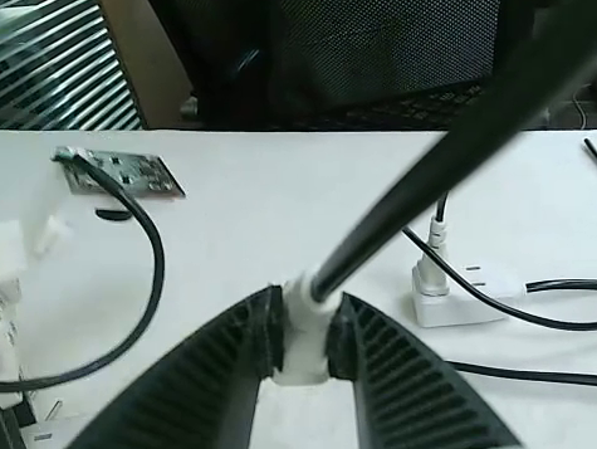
what is distance of the surface at (528, 297) to the camera
Roughly is fine.
Answer:
Depth: 30 centimeters.
What's the distance from my viewpoint to the white plug at (302, 352)? Roughly is fine.
Answer:
Close to 13 centimeters.
i need the depth for the surface at (118, 249)
Roughly is fine.
Answer:
38 centimeters or so.
